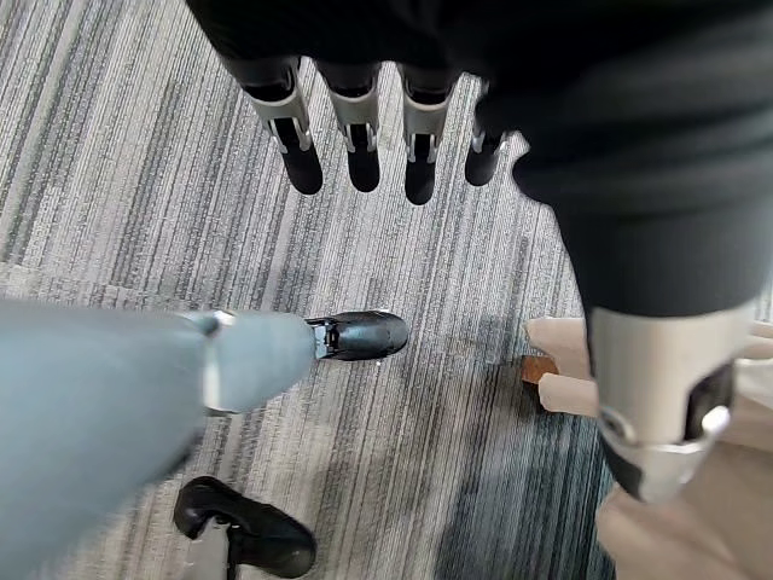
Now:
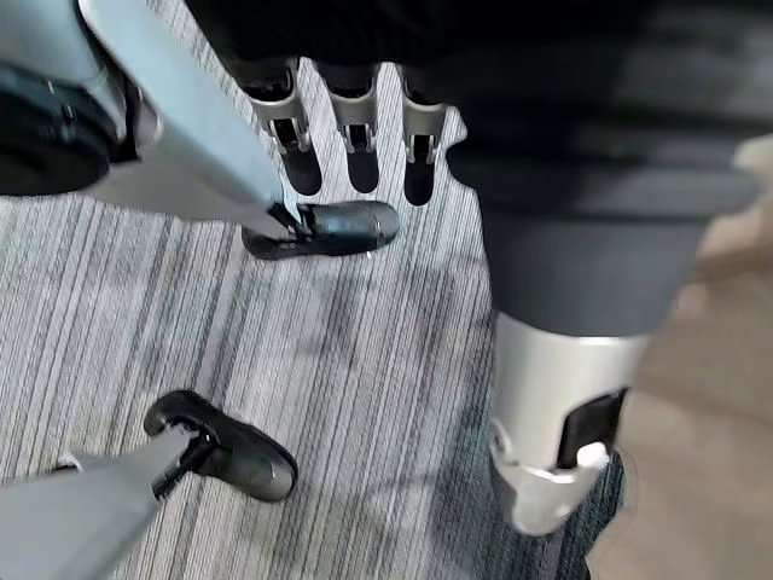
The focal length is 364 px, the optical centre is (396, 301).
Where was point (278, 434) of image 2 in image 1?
[297, 512]
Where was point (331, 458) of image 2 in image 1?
[346, 531]
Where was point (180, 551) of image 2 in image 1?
out of view
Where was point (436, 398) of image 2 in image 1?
[440, 469]
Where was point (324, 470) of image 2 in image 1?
[340, 543]
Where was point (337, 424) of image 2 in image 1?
[352, 499]
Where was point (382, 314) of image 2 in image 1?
[392, 396]
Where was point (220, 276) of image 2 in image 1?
hidden
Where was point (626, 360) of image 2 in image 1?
on the gripper
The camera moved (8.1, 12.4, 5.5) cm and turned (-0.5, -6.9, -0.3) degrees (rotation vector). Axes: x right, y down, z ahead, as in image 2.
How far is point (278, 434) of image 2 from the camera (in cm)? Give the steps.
In image 1: (297, 512)
Lens distortion: small
Without the rotation = (297, 512) rotated by (0.5, 6.9, 0.3) degrees = (342, 502)
Parallax in y = 502 - 434 = 68 px
Pixels from centre = 502 - 301 = 201 px
Depth = (focal length · move down - pixels from centre · move ahead) / parallax = (364 · 12.4 - 201 · 5.5) / 68 = (4513.6 - 1105.5) / 68 = 3408.1 / 68 = 50.1 cm
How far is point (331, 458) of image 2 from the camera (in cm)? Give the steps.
In image 1: (346, 531)
Lens distortion: small
Without the rotation = (346, 531) rotated by (0.5, 6.9, 0.3) degrees = (389, 524)
Parallax in y = 524 - 458 = 66 px
Pixels from centre = 524 - 301 = 223 px
Depth = (focal length · move down - pixels from centre · move ahead) / parallax = (364 · 12.4 - 223 · 5.5) / 66 = (4513.6 - 1226.5) / 66 = 3287.1 / 66 = 49.8 cm
